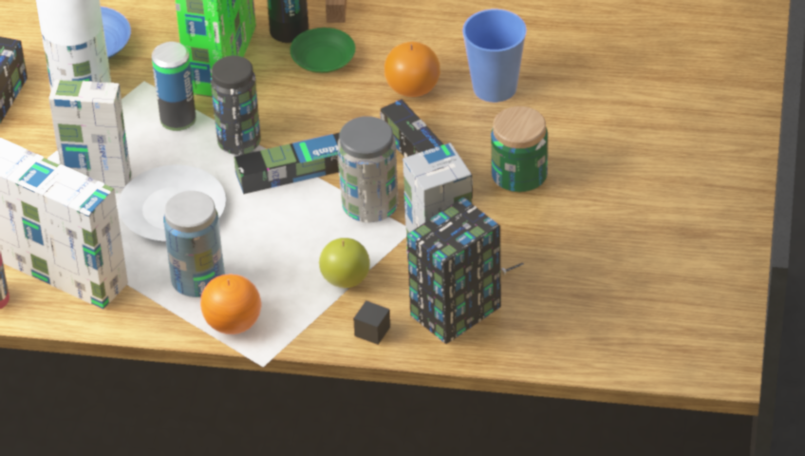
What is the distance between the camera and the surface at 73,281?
about 3.84 m

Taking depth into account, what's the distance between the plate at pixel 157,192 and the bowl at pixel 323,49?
about 0.37 m

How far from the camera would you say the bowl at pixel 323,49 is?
about 4.20 m

